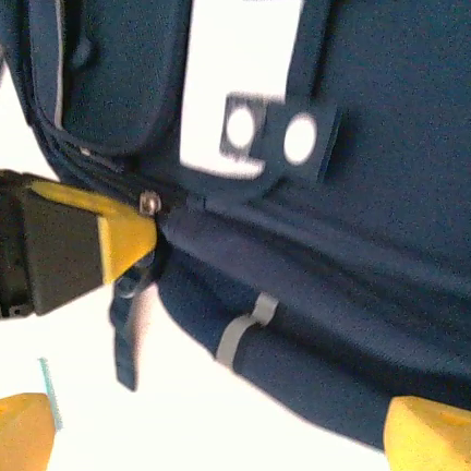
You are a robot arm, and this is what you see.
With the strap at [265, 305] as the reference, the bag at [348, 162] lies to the right in the picture.
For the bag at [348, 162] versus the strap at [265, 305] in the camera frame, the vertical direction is up.
